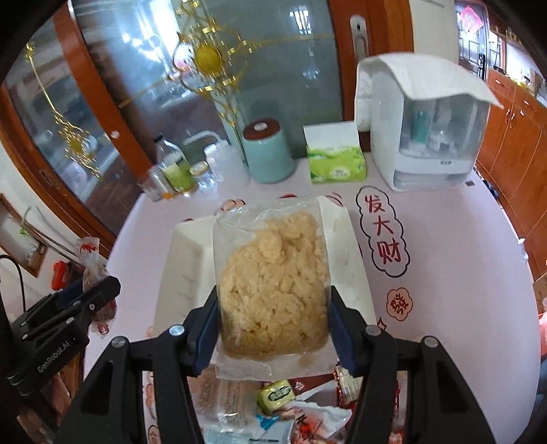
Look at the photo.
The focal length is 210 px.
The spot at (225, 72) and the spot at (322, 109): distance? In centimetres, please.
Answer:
about 26.0 centimetres
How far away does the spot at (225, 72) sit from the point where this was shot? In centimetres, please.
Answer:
about 36.7 centimetres
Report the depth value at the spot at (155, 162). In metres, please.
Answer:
about 0.569 metres
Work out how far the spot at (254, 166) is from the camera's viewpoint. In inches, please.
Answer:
about 18.7 inches
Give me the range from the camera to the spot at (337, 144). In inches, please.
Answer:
about 16.8 inches
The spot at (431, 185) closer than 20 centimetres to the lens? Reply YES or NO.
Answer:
NO
